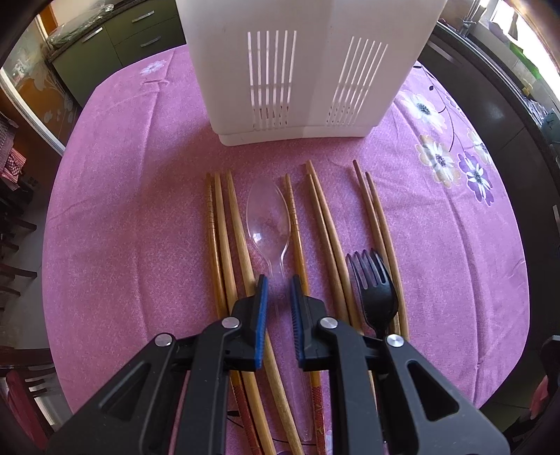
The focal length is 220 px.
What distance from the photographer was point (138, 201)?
0.473 ft

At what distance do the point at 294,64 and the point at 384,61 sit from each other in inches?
2.19

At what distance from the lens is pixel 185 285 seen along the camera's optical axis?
5.06 inches

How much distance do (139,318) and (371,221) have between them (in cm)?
18.0

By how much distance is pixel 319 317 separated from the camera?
8.5 cm

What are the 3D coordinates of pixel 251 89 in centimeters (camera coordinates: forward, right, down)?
(10.6, -1.5, -8.2)

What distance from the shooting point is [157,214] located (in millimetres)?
142

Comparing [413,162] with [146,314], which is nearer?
[146,314]

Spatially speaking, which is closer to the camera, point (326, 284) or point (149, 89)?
point (326, 284)

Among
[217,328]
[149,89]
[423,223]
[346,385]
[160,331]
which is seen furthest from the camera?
[149,89]

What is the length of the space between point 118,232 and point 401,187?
0.761 ft

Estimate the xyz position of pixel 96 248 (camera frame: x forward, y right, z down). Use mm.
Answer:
(131, -150, 16)

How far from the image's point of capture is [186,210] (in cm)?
14.3

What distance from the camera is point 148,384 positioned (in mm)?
43

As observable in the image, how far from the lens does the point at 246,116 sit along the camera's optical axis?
5.09 inches

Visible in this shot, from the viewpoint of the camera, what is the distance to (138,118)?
0.566 feet

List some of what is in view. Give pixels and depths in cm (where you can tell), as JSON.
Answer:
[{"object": "clear plastic spoon", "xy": [268, 214]}, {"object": "purple tablecloth", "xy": [133, 210], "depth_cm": 14.2}]

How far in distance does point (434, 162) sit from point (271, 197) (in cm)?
16.9
